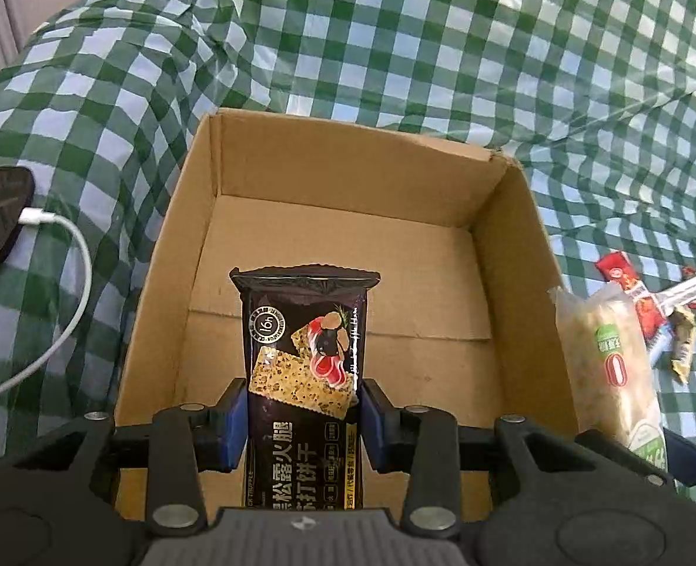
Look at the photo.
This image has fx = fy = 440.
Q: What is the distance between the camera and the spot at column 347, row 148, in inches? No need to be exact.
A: Its depth is about 14 inches.
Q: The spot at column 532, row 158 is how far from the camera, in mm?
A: It's 542 millimeters away.
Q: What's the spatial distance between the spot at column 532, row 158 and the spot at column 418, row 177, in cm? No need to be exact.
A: 25 centimeters
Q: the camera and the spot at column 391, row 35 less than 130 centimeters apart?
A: Yes.
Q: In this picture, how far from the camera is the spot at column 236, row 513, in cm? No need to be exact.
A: It's 6 centimeters away.
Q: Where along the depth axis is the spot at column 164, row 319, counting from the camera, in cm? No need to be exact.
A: 26 centimeters.
